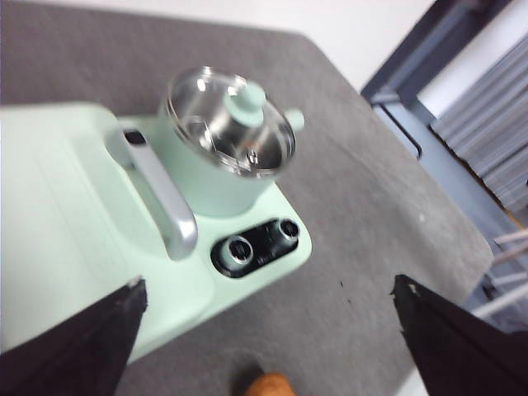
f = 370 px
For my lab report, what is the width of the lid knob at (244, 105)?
0.041 m

